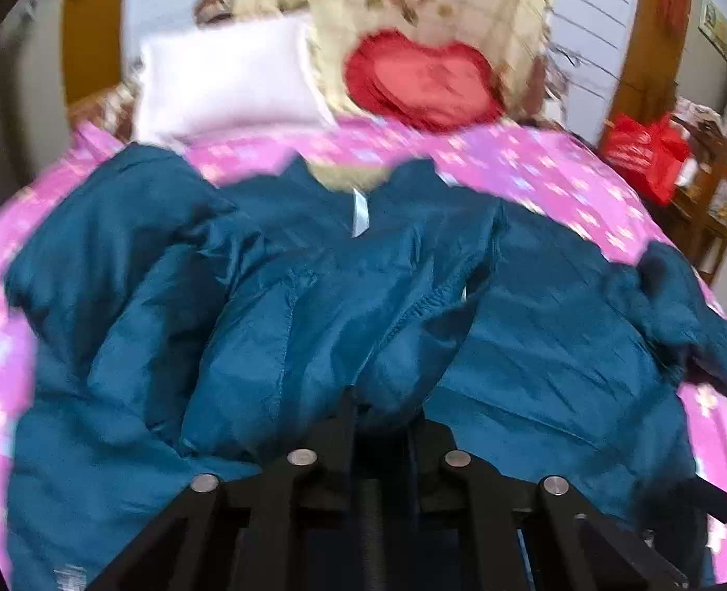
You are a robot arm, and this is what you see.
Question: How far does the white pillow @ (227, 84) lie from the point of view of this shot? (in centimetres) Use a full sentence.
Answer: In camera coordinates, the white pillow @ (227, 84) has a depth of 49.2 centimetres.

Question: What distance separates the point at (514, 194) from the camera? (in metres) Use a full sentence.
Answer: In this image, the depth of the point at (514, 194) is roughly 0.436 metres.

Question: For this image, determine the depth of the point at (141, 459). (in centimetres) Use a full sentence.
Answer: The camera sees the point at (141, 459) at a depth of 12.4 centimetres.

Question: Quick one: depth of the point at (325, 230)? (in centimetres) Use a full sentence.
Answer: The z-distance from the camera to the point at (325, 230) is 27.8 centimetres.

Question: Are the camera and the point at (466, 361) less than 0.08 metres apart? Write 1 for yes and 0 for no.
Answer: 0

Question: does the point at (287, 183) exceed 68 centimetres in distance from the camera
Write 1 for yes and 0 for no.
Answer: 0

